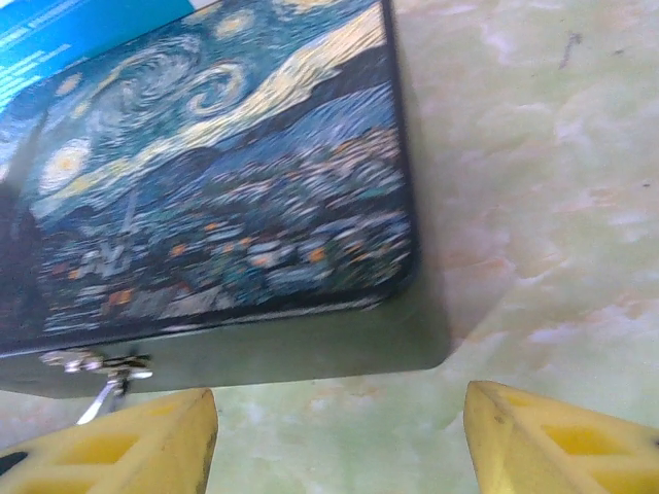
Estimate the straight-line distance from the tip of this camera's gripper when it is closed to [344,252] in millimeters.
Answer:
37

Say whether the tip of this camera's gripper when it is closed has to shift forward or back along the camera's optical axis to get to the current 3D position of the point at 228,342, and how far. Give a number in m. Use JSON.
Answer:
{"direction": "forward", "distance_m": 0.029}

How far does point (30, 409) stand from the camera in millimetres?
240

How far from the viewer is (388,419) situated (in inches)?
6.45

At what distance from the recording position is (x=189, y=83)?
17.5 centimetres

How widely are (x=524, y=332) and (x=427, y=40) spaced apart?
0.650 feet

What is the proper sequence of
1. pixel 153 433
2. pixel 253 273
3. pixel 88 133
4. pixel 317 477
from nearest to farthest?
1. pixel 153 433
2. pixel 253 273
3. pixel 317 477
4. pixel 88 133

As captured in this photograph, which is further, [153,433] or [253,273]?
[253,273]

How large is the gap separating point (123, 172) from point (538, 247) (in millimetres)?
178

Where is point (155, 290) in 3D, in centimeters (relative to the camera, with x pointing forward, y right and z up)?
(12.5, -5.5, -1.3)

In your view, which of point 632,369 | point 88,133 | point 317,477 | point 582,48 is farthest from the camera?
point 582,48

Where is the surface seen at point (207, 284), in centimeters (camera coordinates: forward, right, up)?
(11.8, -3.7, -1.1)

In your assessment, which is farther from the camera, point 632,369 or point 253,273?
point 632,369

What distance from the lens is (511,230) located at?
0.18 metres

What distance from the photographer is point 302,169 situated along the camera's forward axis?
124 millimetres

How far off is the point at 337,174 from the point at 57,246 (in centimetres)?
11.9

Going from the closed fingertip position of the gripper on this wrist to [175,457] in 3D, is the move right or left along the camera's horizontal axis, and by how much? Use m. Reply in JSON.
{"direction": "left", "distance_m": 0.030}

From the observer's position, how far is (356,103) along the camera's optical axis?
5.05 inches

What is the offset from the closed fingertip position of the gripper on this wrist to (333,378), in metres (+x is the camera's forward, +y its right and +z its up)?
(0.087, -0.001, -0.022)

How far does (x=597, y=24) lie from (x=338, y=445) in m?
0.25

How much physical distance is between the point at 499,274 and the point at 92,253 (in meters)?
0.16

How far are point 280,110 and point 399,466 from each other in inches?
5.56

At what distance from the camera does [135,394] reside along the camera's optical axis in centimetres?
21.4

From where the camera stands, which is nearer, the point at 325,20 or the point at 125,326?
the point at 125,326

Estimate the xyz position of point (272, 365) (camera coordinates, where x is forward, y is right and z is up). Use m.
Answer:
(0.153, -0.023, -0.045)

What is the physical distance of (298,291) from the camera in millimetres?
104

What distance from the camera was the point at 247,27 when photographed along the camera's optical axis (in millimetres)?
179
